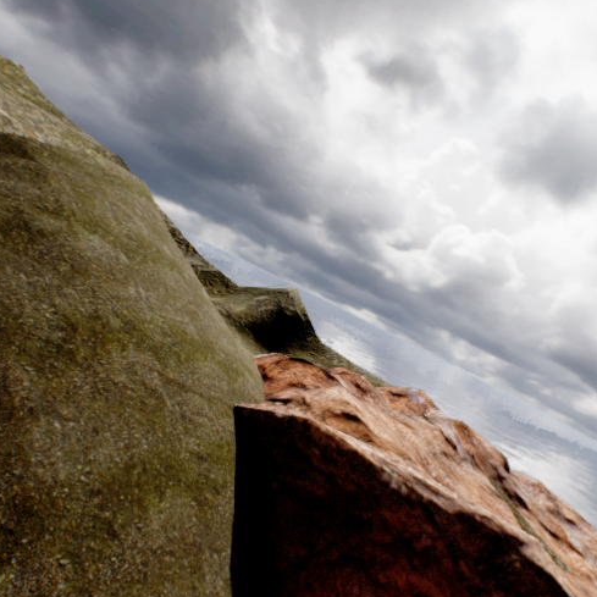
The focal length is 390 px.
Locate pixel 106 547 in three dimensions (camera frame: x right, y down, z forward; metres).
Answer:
(-3.65, 4.80, 7.41)

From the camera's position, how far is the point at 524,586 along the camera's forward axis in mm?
9559

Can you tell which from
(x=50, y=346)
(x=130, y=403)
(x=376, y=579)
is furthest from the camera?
(x=376, y=579)

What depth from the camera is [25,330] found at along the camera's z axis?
8.57m

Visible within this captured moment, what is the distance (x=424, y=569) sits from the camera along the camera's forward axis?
10172 mm

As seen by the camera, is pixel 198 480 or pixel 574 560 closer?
pixel 198 480

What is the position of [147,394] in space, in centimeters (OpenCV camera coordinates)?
(-374, 246, 988)

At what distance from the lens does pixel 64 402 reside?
27.1 feet

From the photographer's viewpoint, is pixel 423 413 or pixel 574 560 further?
pixel 574 560

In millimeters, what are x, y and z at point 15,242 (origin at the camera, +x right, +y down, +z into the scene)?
(-6527, -1235, 9717)

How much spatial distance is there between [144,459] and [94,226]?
6.85 meters

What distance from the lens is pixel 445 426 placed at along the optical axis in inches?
845

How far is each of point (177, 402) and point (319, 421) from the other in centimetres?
490

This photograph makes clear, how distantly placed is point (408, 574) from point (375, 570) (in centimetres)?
92

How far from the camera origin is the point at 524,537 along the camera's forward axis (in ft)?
34.3

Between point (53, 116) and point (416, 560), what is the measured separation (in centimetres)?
6092

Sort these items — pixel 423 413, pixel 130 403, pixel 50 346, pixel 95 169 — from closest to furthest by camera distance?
pixel 50 346 < pixel 130 403 < pixel 95 169 < pixel 423 413

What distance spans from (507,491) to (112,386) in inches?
1082

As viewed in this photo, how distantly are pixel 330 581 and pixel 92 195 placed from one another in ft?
43.9

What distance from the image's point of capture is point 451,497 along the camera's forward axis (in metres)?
11.4

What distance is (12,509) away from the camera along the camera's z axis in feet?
22.1

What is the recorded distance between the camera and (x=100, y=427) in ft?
28.0

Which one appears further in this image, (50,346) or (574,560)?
(574,560)
